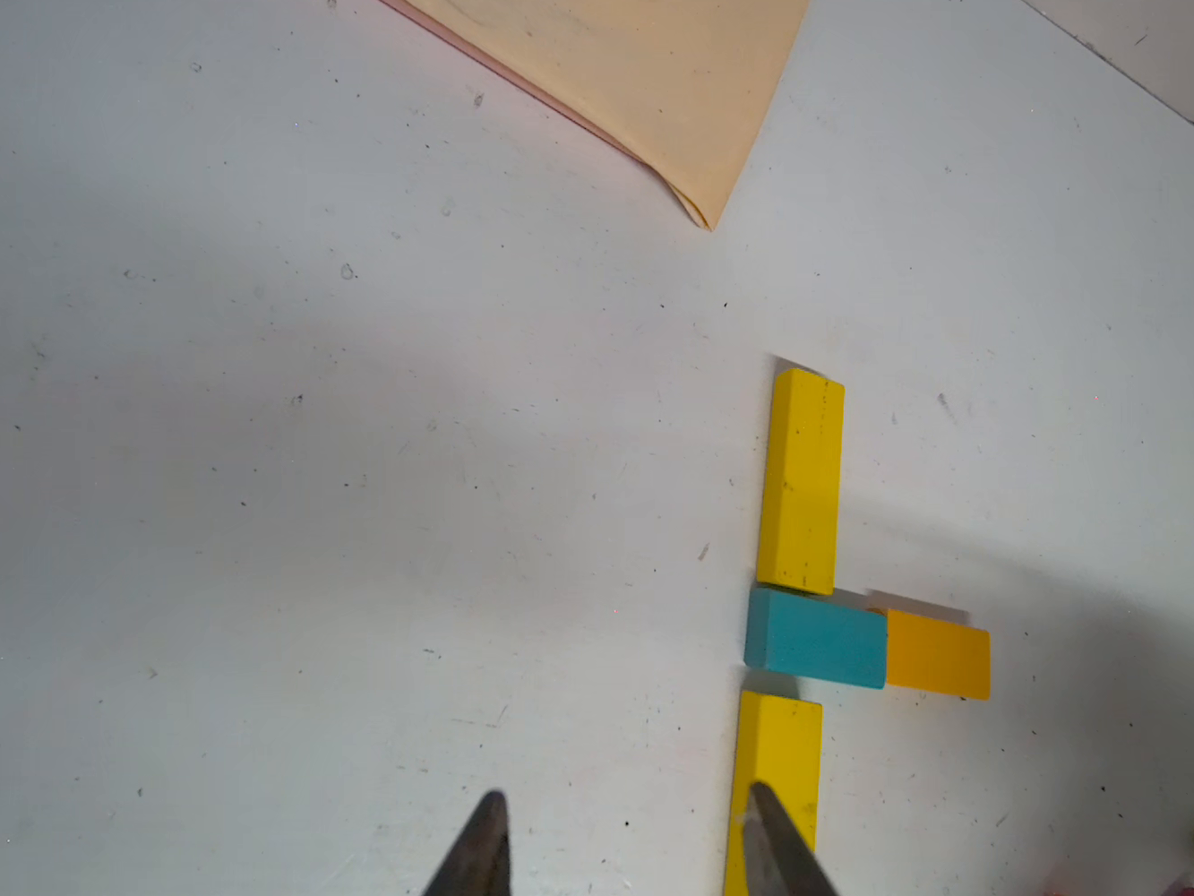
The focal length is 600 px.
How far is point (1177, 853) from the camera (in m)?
0.32
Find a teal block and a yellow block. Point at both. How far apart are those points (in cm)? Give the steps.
Teal block: pixel (819, 641), depth ~ 24.4 cm
Yellow block: pixel (801, 487), depth ~ 25.7 cm
Gap in the image plane ~ 5.8 cm
Depth gap = 25.7 - 24.4 = 1.3 cm
Straight-line distance = sqrt(gap in the image plane**2 + depth gap**2) = sqrt(5.8**2 + 1.3**2) = 5.9 cm
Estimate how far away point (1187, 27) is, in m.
0.47
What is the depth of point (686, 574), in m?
0.24
